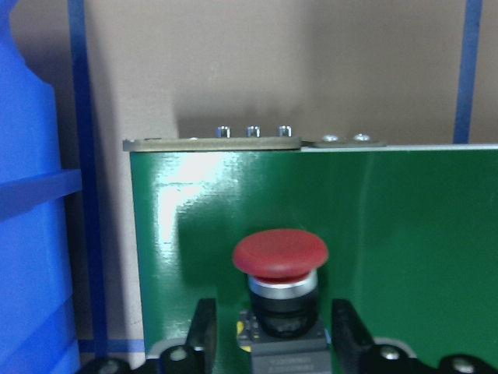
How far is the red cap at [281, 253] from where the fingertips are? Around 3.0 cm, I'd say.
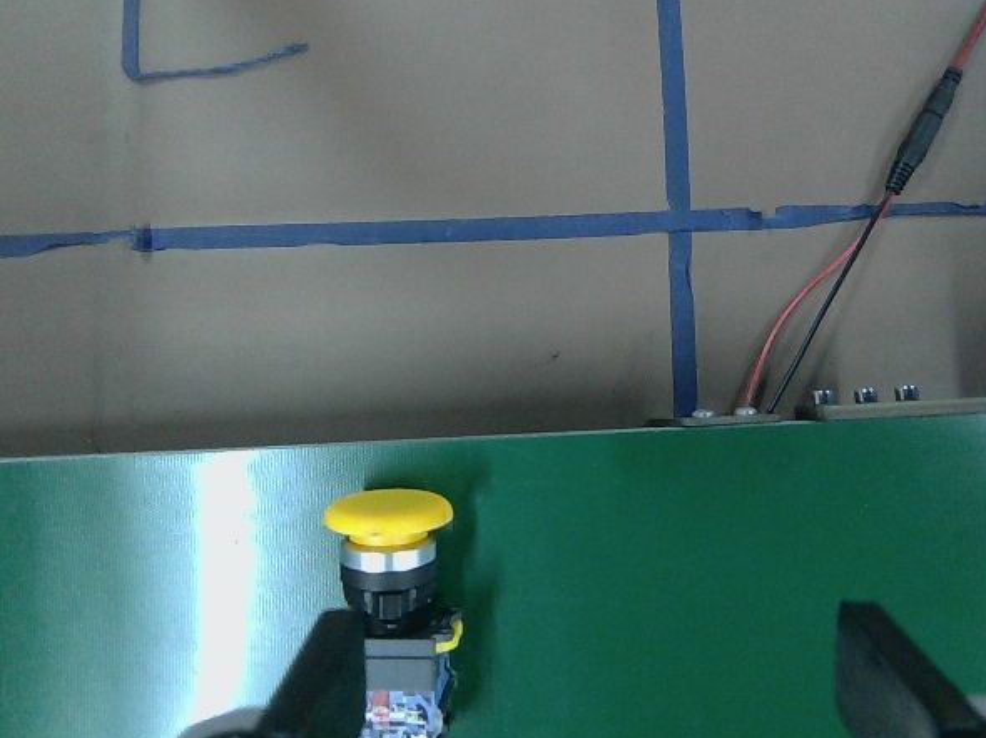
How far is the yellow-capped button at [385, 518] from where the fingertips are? Around 9.9 cm, I'd say.
